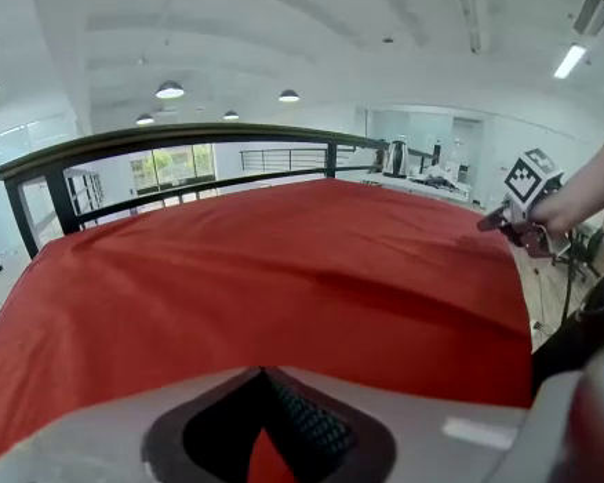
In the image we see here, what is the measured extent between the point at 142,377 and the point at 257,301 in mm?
132

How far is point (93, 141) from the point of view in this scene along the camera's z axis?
422mm

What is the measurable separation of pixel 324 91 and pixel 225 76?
2783 millimetres

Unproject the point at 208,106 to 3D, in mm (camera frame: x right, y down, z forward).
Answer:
(-2758, -4408, 5688)

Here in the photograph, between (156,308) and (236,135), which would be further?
(236,135)

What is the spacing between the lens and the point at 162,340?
0.148 m

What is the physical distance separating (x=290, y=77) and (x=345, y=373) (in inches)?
283.18

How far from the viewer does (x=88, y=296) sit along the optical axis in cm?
17.7

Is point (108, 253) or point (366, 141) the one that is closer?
point (108, 253)

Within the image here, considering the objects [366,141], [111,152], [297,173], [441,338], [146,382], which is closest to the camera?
[146,382]

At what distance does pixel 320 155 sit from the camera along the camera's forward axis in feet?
21.211

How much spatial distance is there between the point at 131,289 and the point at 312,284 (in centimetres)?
23.2

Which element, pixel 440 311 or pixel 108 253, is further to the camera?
pixel 108 253

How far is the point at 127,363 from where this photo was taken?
11.8 centimetres

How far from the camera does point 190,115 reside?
18.148ft

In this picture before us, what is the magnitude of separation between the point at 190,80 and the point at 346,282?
6.692 m

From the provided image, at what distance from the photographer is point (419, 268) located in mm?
298

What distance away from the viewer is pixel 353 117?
562.8cm

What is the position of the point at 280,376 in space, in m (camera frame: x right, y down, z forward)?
(-0.008, 0.066, 0.090)

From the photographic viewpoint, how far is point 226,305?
0.202 m

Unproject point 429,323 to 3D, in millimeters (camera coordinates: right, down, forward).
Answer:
(136, 81, 198)

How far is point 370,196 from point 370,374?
678 mm

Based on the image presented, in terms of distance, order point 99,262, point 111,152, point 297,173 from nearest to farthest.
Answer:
point 99,262 < point 111,152 < point 297,173
